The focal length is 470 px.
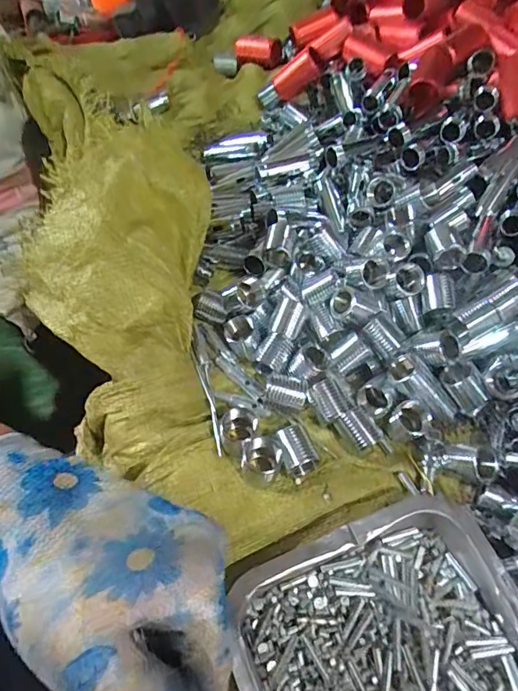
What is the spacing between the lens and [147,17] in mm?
660

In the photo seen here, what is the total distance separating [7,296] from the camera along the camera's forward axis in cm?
67.1

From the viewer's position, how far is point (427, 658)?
29.1 cm

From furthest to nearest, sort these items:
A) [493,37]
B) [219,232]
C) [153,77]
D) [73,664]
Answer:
1. [153,77]
2. [493,37]
3. [219,232]
4. [73,664]

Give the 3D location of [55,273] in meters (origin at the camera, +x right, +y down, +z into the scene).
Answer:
(-0.168, -0.060, 0.390)

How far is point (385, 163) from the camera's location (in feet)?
1.730

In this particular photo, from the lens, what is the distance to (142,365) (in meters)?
0.386

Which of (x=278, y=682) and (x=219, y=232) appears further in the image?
(x=219, y=232)

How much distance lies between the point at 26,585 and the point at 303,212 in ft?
1.380

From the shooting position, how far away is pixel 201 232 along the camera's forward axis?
0.451 metres

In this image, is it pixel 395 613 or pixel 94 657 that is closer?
pixel 94 657

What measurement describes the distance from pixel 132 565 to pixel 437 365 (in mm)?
307

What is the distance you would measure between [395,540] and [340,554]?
4.3cm

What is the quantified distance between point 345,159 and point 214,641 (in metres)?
0.464

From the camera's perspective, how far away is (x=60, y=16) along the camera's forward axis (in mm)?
682

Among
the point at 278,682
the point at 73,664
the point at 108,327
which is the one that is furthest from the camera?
the point at 108,327

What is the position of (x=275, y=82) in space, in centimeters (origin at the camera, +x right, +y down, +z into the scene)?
(2.2, -34.8, 62.3)

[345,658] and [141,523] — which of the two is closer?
[141,523]

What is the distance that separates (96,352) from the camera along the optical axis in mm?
380

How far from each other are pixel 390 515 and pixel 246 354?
17.7cm

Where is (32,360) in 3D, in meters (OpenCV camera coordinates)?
(-0.407, 0.027, 0.844)

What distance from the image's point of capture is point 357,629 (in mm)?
303

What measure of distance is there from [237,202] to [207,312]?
0.164m
